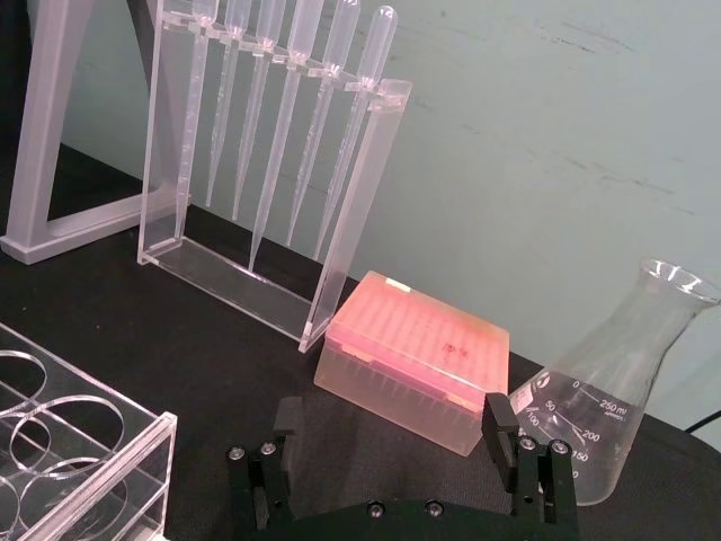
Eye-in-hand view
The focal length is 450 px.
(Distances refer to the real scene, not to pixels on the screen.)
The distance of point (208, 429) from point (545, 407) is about 19 cm.
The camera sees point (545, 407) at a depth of 26 cm.
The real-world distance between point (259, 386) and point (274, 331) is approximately 5 cm.
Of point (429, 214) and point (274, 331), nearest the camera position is point (274, 331).
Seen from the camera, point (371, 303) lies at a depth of 30 cm.
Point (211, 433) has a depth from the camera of 24 cm.
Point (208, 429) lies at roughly 24 cm from the camera.
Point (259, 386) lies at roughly 28 cm from the camera.
